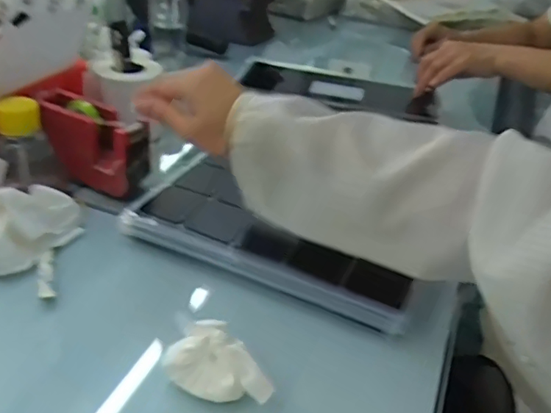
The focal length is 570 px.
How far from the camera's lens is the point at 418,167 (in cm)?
40.3

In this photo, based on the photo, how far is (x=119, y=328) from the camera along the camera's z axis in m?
1.271

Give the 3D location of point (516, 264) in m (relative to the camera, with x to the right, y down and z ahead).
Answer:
(0.151, 0.037, 0.366)

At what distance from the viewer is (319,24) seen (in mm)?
1369

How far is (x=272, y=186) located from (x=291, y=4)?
42.34 inches

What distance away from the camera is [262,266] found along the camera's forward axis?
1.603 ft

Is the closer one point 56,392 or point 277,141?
point 277,141

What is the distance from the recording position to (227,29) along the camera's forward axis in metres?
1.152

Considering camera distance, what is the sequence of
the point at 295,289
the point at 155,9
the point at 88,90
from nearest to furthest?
the point at 295,289 < the point at 88,90 < the point at 155,9

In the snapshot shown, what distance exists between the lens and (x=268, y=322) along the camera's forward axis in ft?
1.681

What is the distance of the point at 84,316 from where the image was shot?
4.163 feet

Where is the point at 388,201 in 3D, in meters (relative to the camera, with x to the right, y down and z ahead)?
(0.082, -0.004, 0.419)

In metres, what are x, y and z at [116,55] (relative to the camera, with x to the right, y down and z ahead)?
(-0.195, -0.185, 0.681)

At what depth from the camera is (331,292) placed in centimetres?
46.7

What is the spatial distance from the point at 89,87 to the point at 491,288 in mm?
520

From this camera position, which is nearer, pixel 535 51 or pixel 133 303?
pixel 535 51

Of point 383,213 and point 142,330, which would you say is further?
point 142,330

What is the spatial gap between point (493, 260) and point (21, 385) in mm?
1227

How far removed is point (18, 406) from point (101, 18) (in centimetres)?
91.1

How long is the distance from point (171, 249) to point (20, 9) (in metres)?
0.423

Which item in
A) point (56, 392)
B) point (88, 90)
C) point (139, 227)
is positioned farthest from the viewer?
point (56, 392)

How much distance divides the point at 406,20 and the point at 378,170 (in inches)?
43.68

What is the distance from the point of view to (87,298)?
1.252m
